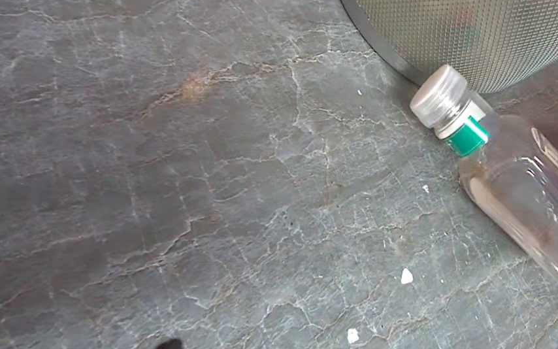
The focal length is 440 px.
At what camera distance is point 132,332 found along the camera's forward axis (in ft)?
0.78

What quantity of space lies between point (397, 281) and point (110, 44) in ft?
0.69

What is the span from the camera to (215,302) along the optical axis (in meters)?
0.25

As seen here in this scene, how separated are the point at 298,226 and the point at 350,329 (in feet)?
0.20

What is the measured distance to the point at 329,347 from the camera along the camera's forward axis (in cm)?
25.8

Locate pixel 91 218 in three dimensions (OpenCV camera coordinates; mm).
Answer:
(-83, 17, 246)

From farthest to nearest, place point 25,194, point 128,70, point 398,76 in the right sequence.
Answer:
point 398,76 → point 128,70 → point 25,194

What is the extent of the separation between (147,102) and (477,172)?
21.2 cm

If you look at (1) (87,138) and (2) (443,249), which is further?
(2) (443,249)

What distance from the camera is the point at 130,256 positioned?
0.806ft

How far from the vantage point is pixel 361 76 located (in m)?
0.31

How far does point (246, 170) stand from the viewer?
271 mm

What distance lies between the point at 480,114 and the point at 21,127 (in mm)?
254

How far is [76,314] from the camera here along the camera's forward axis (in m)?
0.23

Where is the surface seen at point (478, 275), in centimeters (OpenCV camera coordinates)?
(14.0, 6.8, 29.7)

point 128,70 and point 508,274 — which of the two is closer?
point 128,70

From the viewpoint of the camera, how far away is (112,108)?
26.1cm

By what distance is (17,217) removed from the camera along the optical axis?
239 mm

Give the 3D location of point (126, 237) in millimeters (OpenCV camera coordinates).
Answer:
(-68, 26, 247)

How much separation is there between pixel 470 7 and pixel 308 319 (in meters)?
0.20

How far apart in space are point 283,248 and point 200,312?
5.0 centimetres

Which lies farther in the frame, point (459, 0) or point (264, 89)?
point (264, 89)

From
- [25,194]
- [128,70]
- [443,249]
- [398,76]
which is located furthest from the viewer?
[398,76]
